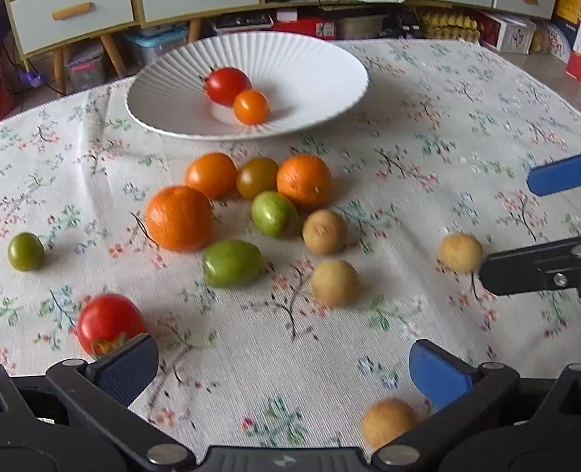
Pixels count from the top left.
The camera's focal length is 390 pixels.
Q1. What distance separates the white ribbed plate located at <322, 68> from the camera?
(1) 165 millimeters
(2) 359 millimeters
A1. 2

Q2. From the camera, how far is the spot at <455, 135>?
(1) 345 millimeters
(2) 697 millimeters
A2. 1

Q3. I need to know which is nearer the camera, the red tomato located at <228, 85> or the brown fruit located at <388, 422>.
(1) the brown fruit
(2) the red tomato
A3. 1

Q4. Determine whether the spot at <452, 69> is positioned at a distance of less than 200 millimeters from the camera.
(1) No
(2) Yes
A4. 1

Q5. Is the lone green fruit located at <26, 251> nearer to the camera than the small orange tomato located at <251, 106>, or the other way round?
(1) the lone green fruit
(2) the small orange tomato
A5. 1

